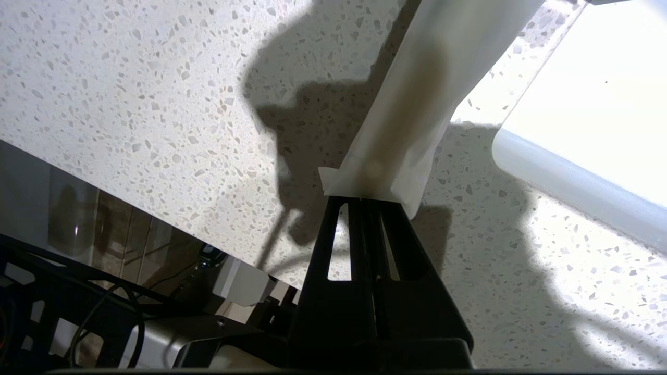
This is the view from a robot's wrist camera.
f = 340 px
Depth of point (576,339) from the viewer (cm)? Maybe 19.9 cm.
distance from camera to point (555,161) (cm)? Estimated at 16.3 cm.
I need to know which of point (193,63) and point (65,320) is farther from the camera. The farther one is point (65,320).
